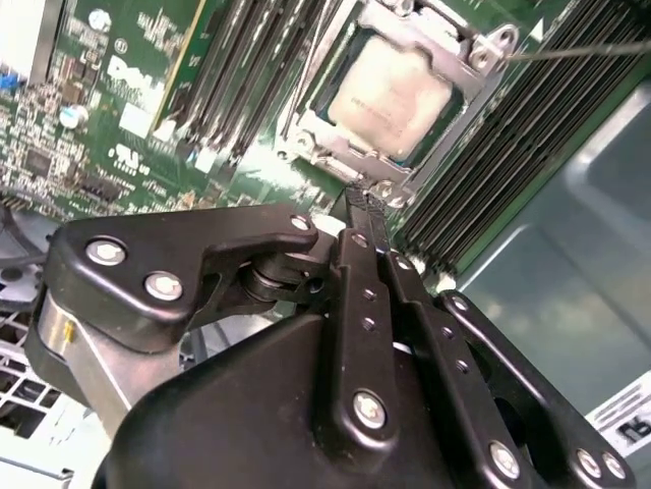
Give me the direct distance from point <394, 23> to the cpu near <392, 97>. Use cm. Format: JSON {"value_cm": 2.8}
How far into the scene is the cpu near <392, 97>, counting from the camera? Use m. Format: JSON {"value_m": 0.173}
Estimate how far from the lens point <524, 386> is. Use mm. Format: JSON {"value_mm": 97}
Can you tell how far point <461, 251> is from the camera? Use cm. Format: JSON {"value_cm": 21.7}
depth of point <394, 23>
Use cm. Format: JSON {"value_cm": 15.9}
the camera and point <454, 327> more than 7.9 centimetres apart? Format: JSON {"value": true}
